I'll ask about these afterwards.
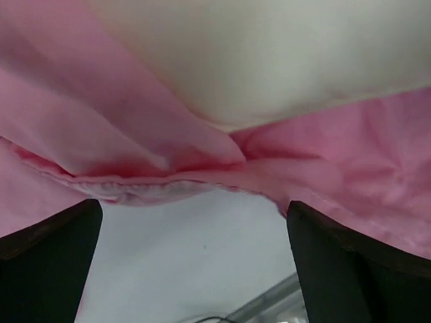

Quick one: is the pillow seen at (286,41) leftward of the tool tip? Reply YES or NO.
NO
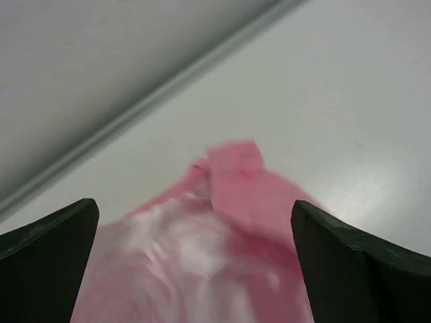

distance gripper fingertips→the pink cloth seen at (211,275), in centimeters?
25.0 cm
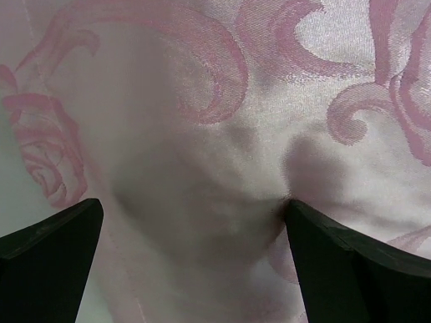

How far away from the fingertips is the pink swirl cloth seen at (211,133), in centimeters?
3.5 cm
